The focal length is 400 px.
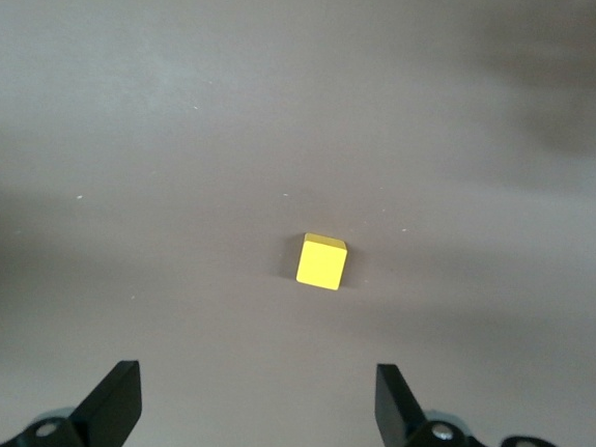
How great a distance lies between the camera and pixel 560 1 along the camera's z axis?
43.1cm

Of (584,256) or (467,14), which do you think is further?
(584,256)

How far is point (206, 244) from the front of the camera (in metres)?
0.504

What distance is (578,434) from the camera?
1.706 feet

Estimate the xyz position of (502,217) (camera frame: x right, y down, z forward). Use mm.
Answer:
(240, -7, 476)

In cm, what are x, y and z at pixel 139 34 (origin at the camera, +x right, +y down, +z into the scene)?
(-18.5, -22.0, 46.2)

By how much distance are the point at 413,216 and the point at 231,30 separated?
301 mm

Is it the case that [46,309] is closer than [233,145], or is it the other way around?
[233,145]

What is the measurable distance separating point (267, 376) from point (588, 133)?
19.02 inches

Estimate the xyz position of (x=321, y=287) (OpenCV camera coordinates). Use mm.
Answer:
(30, 81, 506)

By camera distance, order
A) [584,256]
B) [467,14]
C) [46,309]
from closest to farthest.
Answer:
[467,14] < [584,256] < [46,309]

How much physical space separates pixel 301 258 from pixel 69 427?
364mm

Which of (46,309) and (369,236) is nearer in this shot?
(369,236)

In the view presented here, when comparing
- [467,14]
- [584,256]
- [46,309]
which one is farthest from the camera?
[46,309]

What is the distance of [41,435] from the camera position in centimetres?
10.1

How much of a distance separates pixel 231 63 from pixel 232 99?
0.039 metres

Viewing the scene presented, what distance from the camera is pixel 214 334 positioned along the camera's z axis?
52.6cm

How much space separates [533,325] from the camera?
1.632ft

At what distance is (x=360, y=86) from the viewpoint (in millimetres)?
459

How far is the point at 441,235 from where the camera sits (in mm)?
485

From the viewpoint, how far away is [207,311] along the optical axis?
0.520 metres

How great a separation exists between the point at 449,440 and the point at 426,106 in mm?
418

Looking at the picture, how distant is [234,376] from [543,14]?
564 mm
